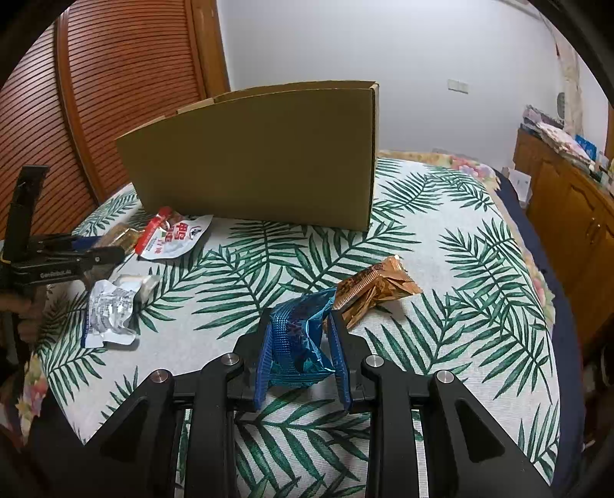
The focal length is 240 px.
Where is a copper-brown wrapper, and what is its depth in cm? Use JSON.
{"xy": [376, 287], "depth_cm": 13.6}
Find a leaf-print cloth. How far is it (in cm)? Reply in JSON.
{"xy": [460, 268], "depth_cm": 16.0}
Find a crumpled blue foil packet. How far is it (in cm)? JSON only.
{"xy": [299, 337], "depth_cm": 10.1}
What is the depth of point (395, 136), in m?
1.649
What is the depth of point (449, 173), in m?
0.292
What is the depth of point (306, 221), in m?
0.217
